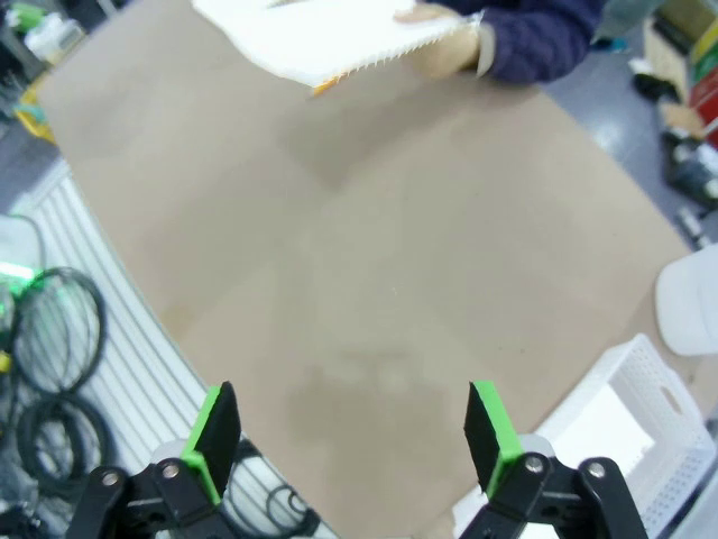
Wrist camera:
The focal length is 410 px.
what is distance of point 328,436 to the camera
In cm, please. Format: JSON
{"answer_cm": 42.3}
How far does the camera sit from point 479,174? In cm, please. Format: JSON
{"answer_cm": 48.2}
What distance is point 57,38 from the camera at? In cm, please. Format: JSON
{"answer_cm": 122.9}
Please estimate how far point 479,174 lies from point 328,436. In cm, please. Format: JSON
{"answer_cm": 35.7}
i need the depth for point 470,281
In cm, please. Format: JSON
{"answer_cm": 45.5}
